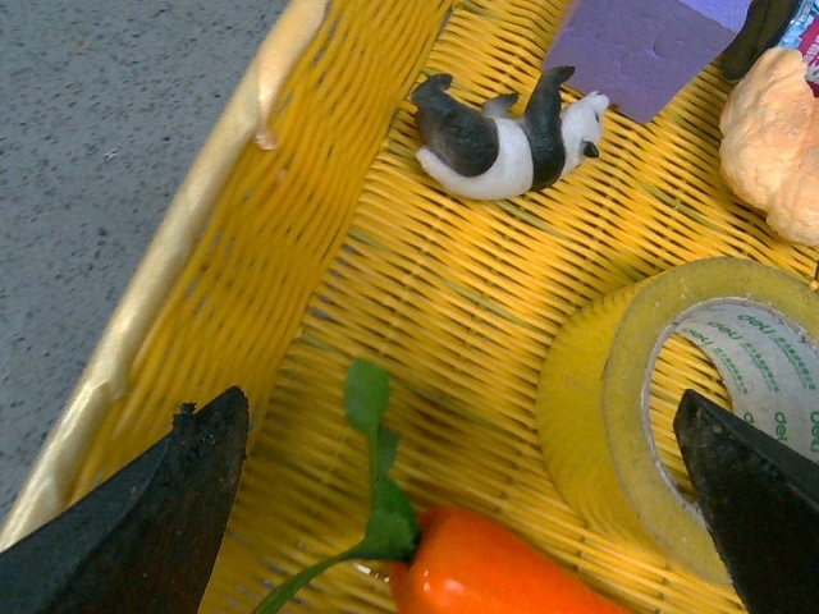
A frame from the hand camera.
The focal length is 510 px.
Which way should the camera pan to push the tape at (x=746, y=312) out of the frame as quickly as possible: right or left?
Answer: Left
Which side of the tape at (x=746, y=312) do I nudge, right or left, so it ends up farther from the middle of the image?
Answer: Left
